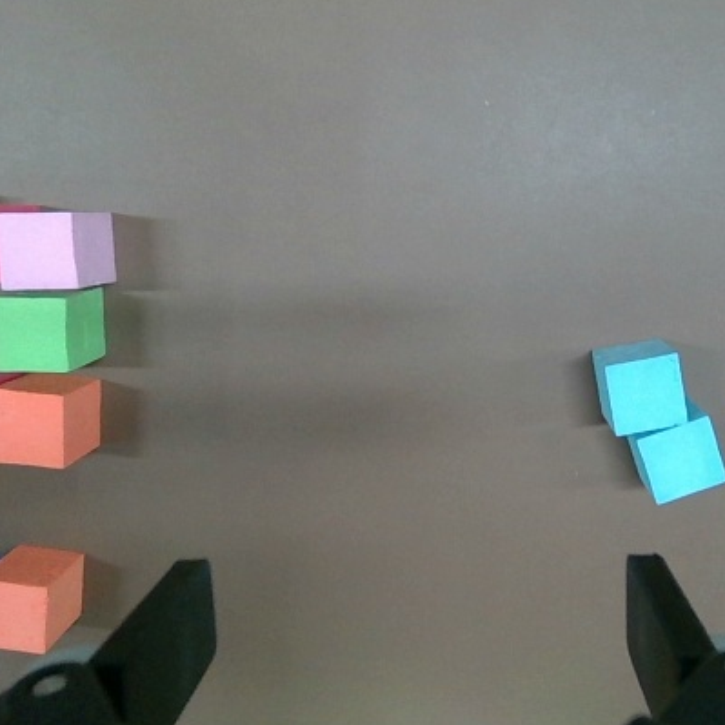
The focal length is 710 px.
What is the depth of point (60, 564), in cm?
61.3
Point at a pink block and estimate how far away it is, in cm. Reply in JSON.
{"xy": [49, 251], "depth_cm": 53.0}
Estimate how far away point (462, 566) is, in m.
0.637
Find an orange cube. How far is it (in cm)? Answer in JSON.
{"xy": [29, 596], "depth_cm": 57.7}
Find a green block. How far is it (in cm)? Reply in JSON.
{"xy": [49, 333], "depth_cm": 54.3}
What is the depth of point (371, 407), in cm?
61.5
